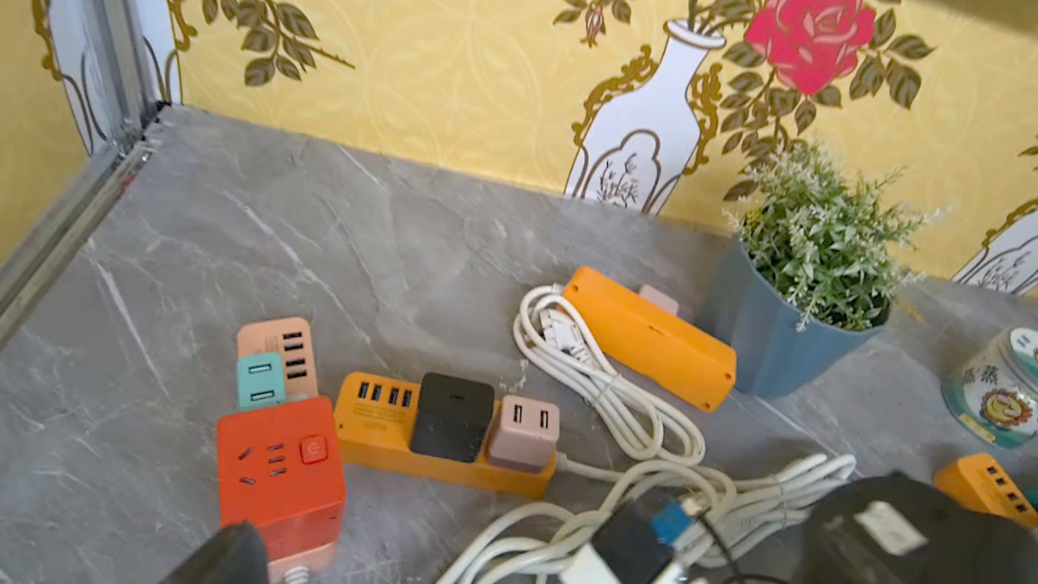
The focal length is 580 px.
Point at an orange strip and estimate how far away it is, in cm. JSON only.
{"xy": [377, 433], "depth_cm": 39.2}
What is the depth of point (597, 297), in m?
0.50
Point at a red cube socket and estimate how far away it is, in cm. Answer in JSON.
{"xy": [278, 479], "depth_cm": 29.8}
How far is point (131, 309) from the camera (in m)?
0.44
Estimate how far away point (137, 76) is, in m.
0.57
